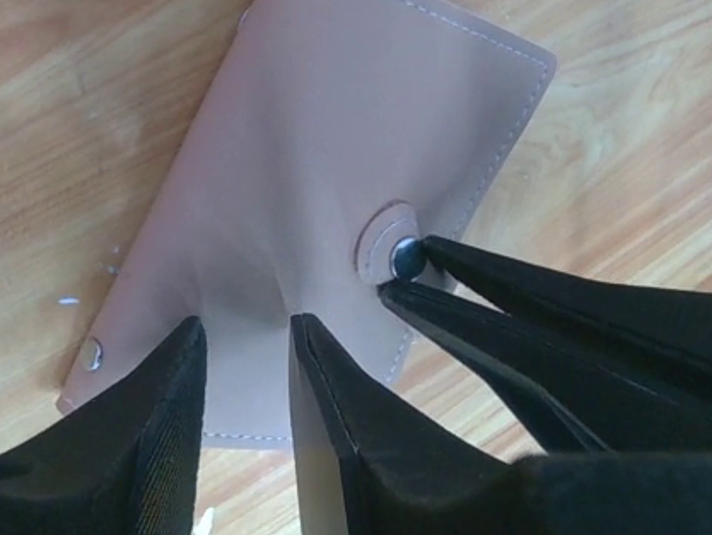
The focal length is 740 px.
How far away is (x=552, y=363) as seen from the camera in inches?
5.33

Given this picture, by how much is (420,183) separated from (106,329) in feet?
0.238

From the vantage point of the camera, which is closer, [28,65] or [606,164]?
[28,65]

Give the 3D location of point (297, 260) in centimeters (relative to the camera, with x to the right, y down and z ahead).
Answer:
(-1.3, -0.2, 15.5)

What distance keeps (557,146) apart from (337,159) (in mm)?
90

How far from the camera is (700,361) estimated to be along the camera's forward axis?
0.123 meters

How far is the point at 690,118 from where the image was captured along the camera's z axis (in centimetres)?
24.8

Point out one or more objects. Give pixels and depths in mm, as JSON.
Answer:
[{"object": "card holder", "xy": [364, 134], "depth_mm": 148}]

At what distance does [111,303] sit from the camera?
14.9cm

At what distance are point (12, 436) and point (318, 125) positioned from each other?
0.094 metres

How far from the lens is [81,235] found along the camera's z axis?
14.0cm

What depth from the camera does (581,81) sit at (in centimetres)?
20.7

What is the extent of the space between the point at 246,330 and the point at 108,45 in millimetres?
66

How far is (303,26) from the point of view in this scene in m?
0.136

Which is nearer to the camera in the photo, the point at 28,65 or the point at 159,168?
the point at 28,65

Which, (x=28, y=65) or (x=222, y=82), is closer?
(x=28, y=65)

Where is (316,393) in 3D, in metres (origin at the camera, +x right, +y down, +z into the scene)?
(-0.006, 0.017, 0.099)

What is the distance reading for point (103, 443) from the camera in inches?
3.02
